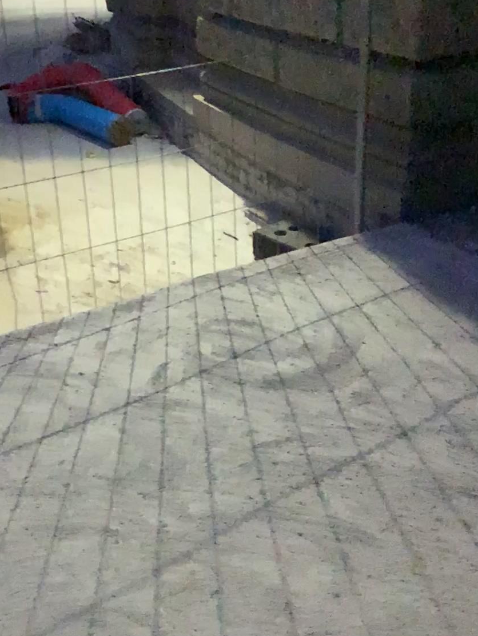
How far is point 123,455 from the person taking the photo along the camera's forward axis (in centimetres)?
248

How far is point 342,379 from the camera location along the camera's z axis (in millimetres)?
2792

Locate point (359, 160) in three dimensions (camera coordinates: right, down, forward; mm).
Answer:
(511, -672, 3893)

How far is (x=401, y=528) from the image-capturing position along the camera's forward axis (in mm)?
2176

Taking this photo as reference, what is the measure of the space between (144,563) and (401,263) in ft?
6.02

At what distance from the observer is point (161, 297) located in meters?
3.35

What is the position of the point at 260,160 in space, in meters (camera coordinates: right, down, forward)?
(0.08, -0.63, 3.61)

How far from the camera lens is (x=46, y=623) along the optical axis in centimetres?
194

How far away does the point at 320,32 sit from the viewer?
390 centimetres

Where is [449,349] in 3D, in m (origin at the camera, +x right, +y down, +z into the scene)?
(0.67, 0.10, 2.93)

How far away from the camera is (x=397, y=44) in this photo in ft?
12.2

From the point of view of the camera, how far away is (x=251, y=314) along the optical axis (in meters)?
3.19

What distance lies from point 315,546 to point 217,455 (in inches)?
17.1

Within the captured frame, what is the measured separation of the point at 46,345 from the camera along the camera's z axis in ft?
9.98
